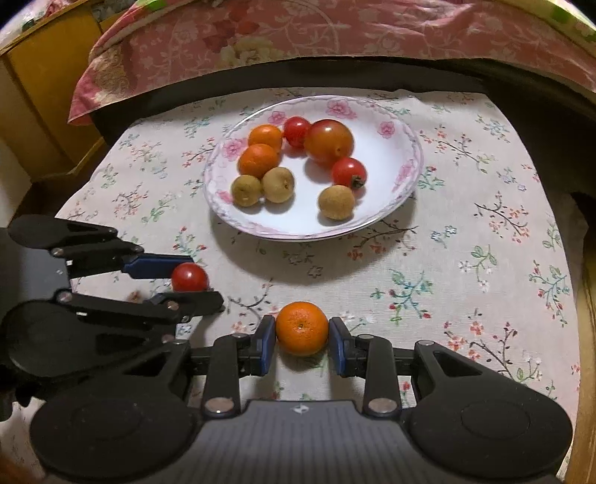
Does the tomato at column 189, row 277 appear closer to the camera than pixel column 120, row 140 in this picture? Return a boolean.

True

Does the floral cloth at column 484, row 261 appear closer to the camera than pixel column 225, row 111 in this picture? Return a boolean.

True

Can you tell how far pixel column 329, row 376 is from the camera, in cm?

Around 15.8 cm

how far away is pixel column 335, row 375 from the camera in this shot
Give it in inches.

Around 6.2 in

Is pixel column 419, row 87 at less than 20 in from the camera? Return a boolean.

True

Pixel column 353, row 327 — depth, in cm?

Around 17.1 cm

